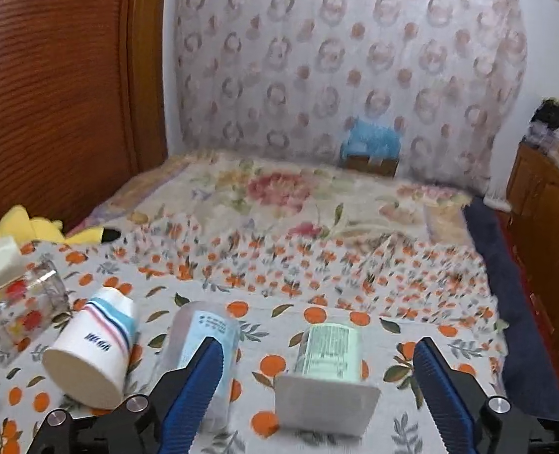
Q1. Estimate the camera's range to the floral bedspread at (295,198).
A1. Somewhere near 43.5 inches.

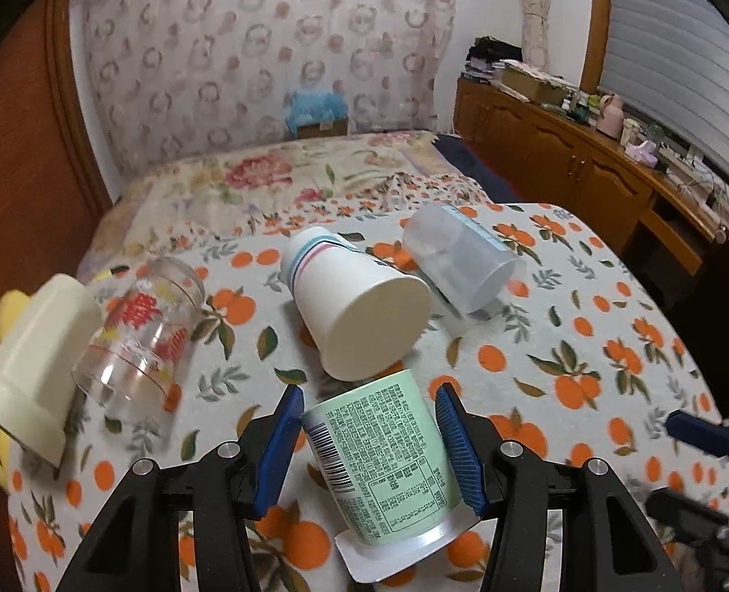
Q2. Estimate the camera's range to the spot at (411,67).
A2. Somewhere near 62.2 inches.

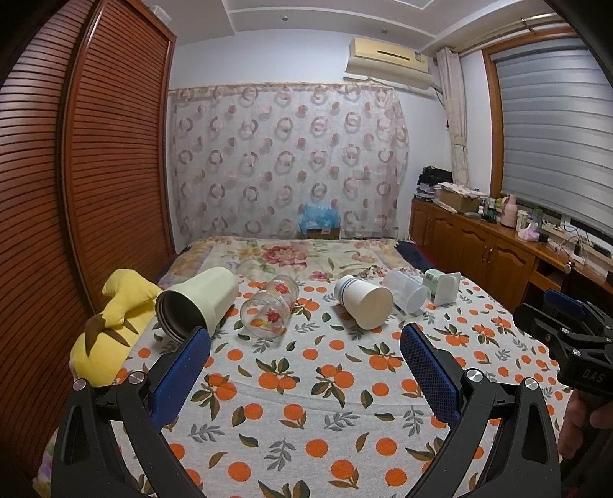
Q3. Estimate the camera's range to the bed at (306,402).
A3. Somewhere near 8.9 inches.

